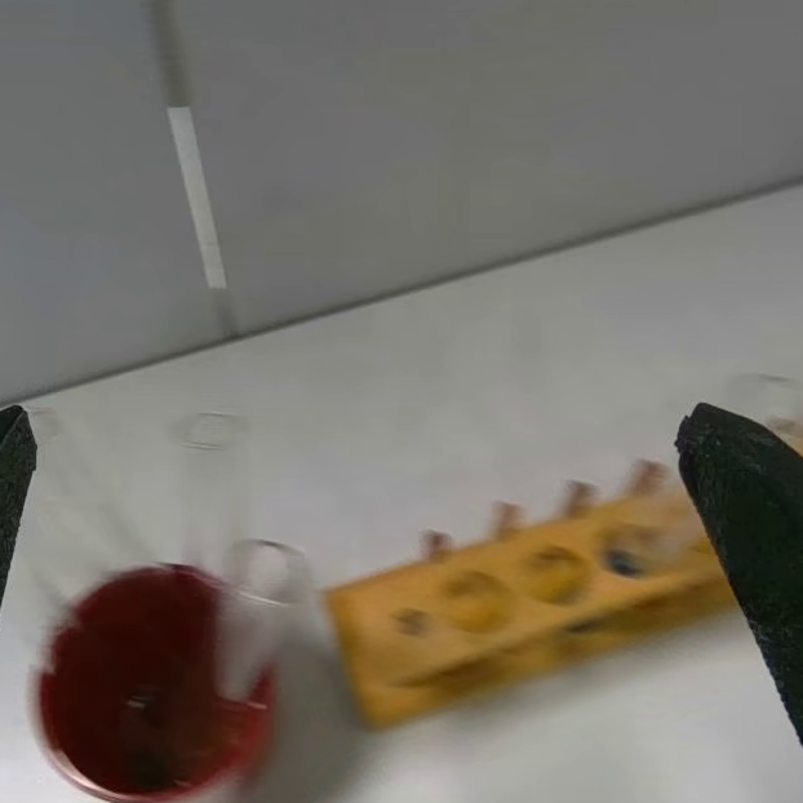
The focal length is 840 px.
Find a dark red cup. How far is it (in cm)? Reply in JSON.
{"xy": [152, 744], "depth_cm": 34.2}
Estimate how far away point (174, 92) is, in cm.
32.1
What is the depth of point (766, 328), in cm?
43.5
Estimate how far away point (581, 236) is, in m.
0.470
